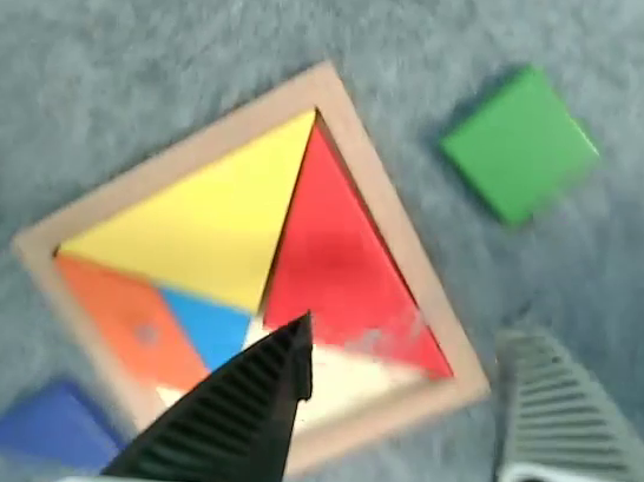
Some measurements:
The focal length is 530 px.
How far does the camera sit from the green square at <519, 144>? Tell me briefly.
The green square at <519, 144> appears at a camera distance of 0.161m.

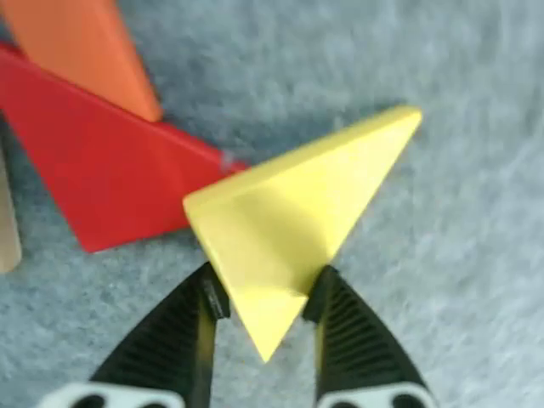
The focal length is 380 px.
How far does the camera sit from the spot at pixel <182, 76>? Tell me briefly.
The spot at pixel <182, 76> appears at a camera distance of 0.109m.

